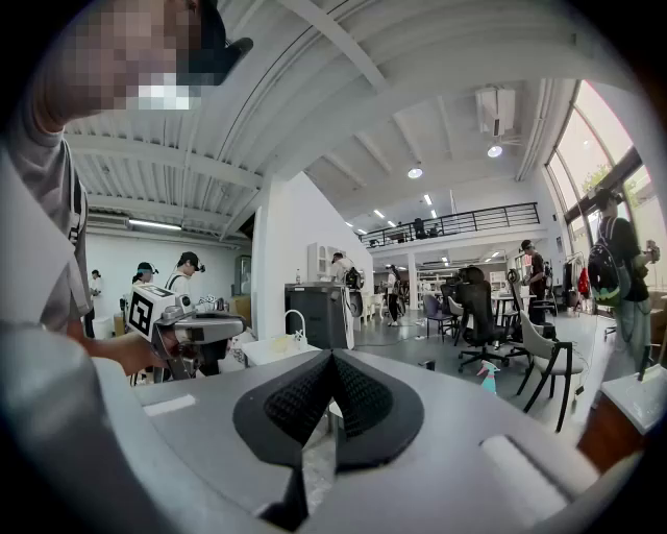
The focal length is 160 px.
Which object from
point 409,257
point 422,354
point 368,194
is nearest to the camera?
point 422,354

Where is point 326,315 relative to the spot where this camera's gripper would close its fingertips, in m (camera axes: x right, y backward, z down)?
(-0.072, -1.460, 0.406)

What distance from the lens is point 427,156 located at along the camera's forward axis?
4782mm

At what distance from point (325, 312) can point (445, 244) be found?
5.756 m

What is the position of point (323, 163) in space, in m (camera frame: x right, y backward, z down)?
(-0.428, -5.477, -4.233)

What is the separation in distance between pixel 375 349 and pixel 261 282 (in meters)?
2.010

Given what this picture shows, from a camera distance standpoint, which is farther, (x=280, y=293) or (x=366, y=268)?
(x=366, y=268)

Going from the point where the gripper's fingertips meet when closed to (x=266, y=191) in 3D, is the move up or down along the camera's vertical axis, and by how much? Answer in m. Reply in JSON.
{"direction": "up", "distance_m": 1.037}

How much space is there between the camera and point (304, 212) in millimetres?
3119

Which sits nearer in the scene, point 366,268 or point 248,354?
point 248,354

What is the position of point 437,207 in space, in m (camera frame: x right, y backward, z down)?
(5.127, -6.713, -3.176)

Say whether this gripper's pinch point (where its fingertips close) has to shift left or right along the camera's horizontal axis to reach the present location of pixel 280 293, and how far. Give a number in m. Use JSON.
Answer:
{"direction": "left", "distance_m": 0.592}

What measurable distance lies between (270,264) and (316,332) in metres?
0.871

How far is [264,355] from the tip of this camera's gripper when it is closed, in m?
1.364

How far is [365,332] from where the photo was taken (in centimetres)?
334.6

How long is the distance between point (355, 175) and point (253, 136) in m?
5.901

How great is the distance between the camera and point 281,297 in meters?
1.699

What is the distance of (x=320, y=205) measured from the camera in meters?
3.541

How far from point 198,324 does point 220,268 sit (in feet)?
15.280

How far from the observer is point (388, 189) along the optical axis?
253.50 inches

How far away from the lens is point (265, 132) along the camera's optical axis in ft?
4.213

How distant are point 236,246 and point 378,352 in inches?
168.80

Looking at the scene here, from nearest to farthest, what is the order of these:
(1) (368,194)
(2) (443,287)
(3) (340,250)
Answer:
(2) (443,287) → (3) (340,250) → (1) (368,194)

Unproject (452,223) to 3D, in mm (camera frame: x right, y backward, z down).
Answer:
(4579, -5104, -1816)

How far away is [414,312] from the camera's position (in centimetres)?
519.1

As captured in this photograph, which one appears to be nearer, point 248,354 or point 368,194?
point 248,354

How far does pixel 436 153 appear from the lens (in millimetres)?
4545
